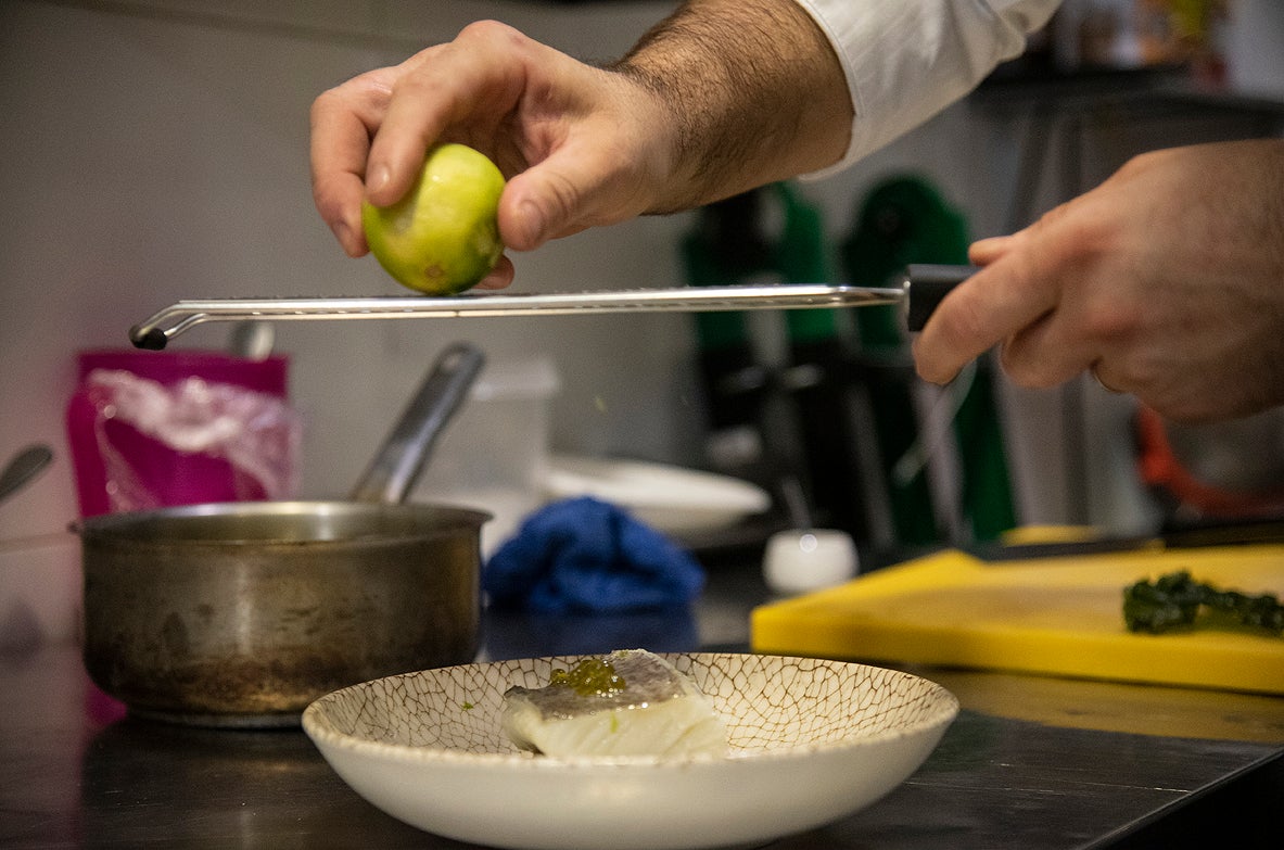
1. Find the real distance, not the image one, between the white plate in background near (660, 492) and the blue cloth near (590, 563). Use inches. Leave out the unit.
5.9
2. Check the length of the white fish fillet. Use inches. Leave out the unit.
3.1
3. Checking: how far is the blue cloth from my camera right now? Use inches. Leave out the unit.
48.2
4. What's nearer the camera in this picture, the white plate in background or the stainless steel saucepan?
stainless steel saucepan
